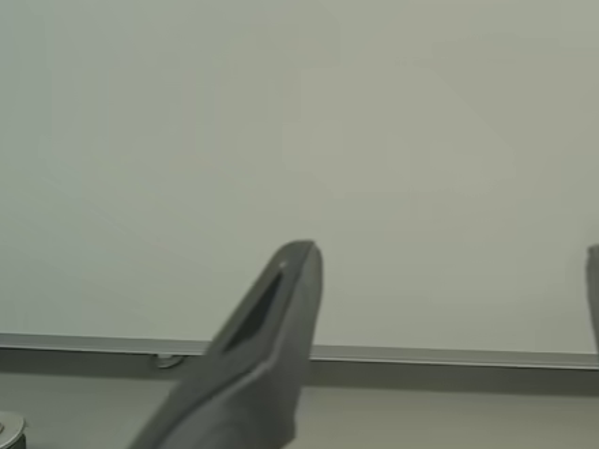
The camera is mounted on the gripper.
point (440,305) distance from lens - 61.9 cm
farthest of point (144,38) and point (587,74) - point (144,38)
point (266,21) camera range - 51.5 cm
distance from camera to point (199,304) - 69.1 cm
